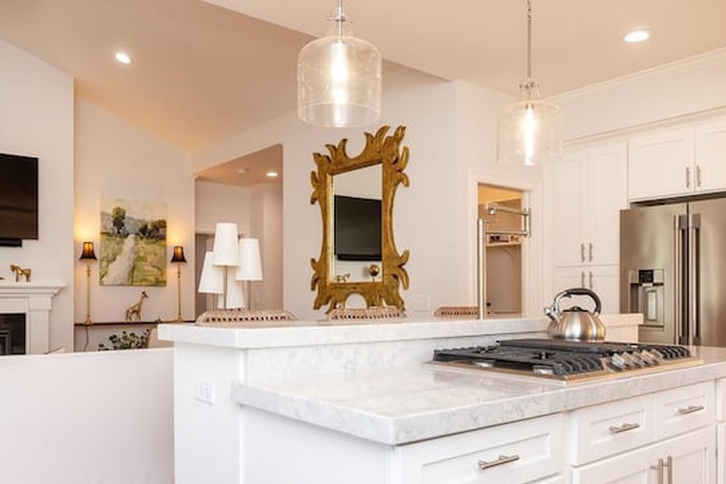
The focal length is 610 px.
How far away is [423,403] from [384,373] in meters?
0.53

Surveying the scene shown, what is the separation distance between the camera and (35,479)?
302 cm

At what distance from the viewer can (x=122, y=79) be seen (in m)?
6.27

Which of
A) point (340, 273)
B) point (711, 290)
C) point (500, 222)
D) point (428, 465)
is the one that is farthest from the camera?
point (500, 222)

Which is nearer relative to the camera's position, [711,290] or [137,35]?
[711,290]

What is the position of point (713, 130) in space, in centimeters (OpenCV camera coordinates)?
(231, -74, 400)

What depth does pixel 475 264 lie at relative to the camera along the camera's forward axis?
14.8ft

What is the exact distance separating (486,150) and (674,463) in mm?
3023

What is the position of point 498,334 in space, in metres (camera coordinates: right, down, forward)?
(0.53, 0.37, 2.40)

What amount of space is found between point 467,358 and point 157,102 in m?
5.62

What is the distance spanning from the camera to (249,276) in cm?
306

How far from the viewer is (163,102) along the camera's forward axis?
6.58 meters

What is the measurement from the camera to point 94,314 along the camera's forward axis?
7.00 meters

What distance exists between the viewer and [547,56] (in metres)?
3.99

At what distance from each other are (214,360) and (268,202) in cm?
690

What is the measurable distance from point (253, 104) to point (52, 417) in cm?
373

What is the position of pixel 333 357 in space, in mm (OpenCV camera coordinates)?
(-92, 361, 1916)

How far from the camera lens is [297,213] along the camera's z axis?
5.99 m

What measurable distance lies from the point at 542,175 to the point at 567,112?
1.76 feet

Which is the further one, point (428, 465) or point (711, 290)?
point (711, 290)

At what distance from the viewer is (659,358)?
6.58 ft

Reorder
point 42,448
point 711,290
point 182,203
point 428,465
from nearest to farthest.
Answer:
point 428,465
point 42,448
point 711,290
point 182,203

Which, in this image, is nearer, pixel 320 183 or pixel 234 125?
pixel 320 183
